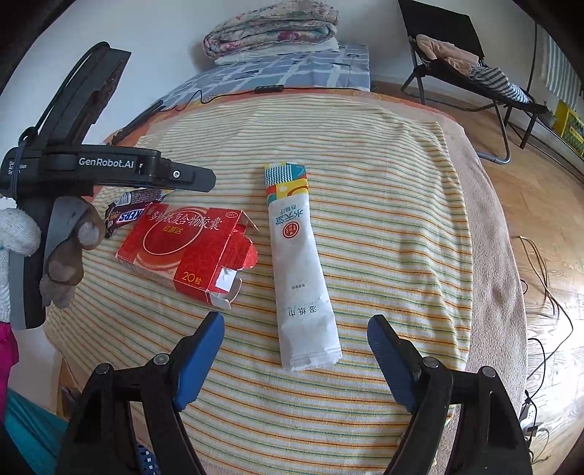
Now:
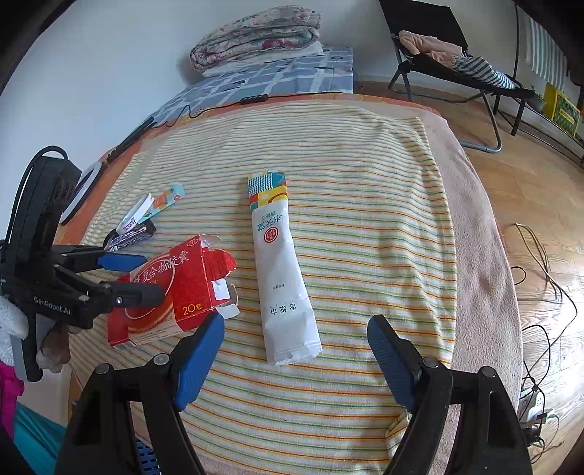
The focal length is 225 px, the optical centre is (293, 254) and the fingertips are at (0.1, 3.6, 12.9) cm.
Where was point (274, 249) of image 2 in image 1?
[294, 245]
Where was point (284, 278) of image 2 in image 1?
[305, 277]
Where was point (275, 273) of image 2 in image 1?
[294, 271]
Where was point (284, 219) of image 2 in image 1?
[306, 214]
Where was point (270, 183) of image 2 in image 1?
[289, 175]
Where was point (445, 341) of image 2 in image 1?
[461, 351]
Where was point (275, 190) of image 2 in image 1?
[295, 182]
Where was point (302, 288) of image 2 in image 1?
[323, 290]
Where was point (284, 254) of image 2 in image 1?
[306, 252]
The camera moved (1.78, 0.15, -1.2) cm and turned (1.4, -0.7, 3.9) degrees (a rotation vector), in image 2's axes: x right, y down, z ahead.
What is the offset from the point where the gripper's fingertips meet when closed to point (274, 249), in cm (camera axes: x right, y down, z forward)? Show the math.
Same point in image 1: (294, 245)
Lens distortion: small
Without the rotation = (294, 245) rotated by (-1.4, 0.7, -3.9) degrees = (296, 250)
Disparity in x = 296 − 274 = 22 px
Pixels from centre = 296 − 293 = 3 px
Depth = (focal length × move right − pixels from centre × move ahead) ÷ disparity = (225 × 1.78 − 3 × (-1.2)) ÷ 22 = (400.5 − (-3.6)) ÷ 22 = 404.1 ÷ 22 = 18.4 cm
Right of the camera = (x − centre x) × depth ÷ focal length = (274 − 293) × 18.4 ÷ 225 = -1.6 cm
Down from the camera = (y − centre y) × depth ÷ focal length = (249 − 254) × 18.4 ÷ 225 = -0.4 cm
Offset = (right, down, depth) − fingertips = (-1.6, -0.4, 18.4) − (0.1, 3.6, 12.9) = (-1.7, -4.0, 5.5) cm
Between the fingers? no
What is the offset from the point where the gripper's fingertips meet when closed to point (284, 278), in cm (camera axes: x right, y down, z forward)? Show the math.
Same point in image 1: (305, 277)
Lens distortion: small
Without the rotation = (305, 277) rotated by (-1.4, 0.7, -3.9) degrees = (310, 282)
Disparity in x = 310 − 284 = 26 px
Pixels from centre = 310 − 293 = 17 px
Depth = (focal length × move right − pixels from centre × move ahead) ÷ disparity = (225 × 1.78 − 17 × (-1.2)) ÷ 26 = (400.5 − (-20.4)) ÷ 26 = 420.9 ÷ 26 = 16.2 cm
Right of the camera = (x − centre x) × depth ÷ focal length = (284 − 293) × 16.2 ÷ 225 = -0.6 cm
Down from the camera = (y − centre y) × depth ÷ focal length = (278 − 254) × 16.2 ÷ 225 = 1.7 cm
Offset = (right, down, depth) − fingertips = (-0.6, 1.7, 16.2) − (0.1, 3.6, 12.9) = (-0.7, -1.9, 3.3) cm
Between the fingers? no
